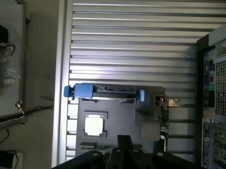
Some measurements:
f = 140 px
Find the distance between the hard drive near column 106, row 91 and the camera.
=> ~20.5 centimeters.
Find the depth of pixel column 181, row 44.
=> ~36.1 centimeters.
Tell me the distance from the camera to pixel column 77, row 33.
=> ~36.9 centimeters.
Find the distance between pixel column 193, row 147 and the camera.
=> ~34.9 centimeters.
What depth would a depth sensor at the camera report for pixel column 83, row 20?
=> ~36.9 centimeters.
How far is it from the hard drive near column 106, row 91 over to pixel column 203, row 127?
=> ~27.9 centimeters.
